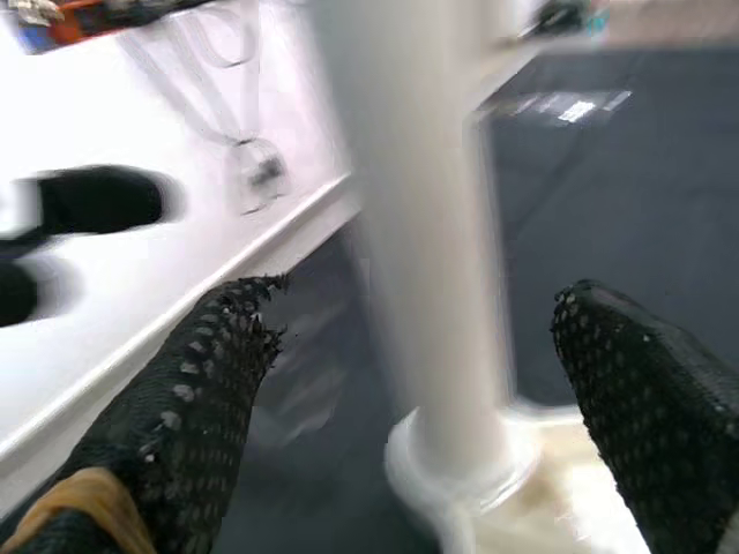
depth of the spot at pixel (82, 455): 5.7 centimeters
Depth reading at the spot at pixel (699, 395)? 6.2 centimeters
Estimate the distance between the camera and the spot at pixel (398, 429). 20.2 centimeters
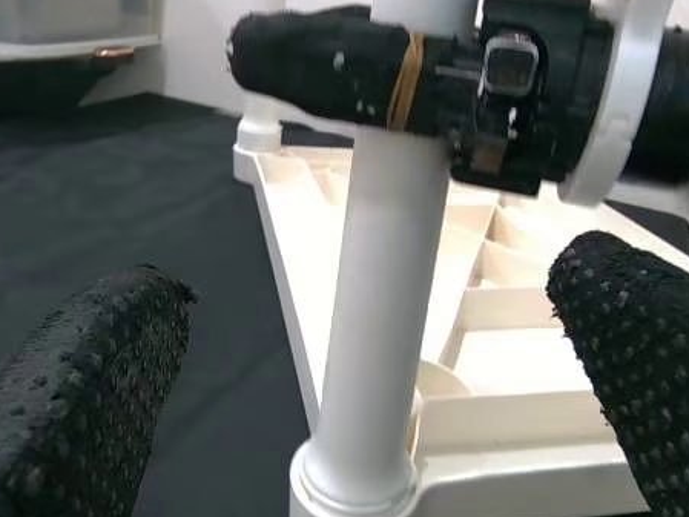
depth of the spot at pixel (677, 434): 7.2 centimeters
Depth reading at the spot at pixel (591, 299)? 9.0 centimeters
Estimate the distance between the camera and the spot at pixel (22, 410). 6.1 centimeters
